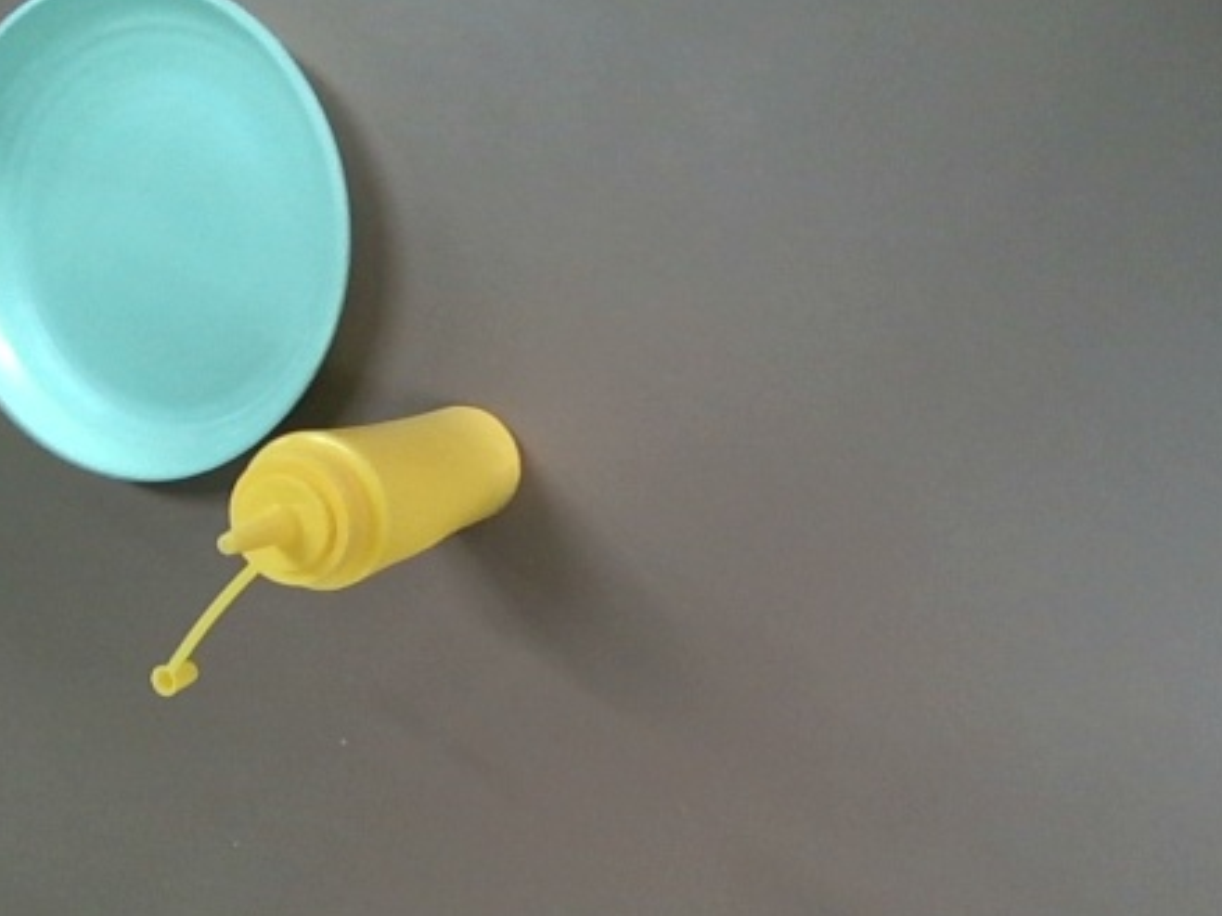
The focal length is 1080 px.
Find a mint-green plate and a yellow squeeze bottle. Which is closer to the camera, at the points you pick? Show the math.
Mint-green plate: pixel (140, 196), depth ≈ 45.7 cm
Yellow squeeze bottle: pixel (332, 508), depth ≈ 29.9 cm
Depths: 29.9 < 45.7
Closer: yellow squeeze bottle
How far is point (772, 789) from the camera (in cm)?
43.6
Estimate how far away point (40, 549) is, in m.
0.514
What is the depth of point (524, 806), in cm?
46.9
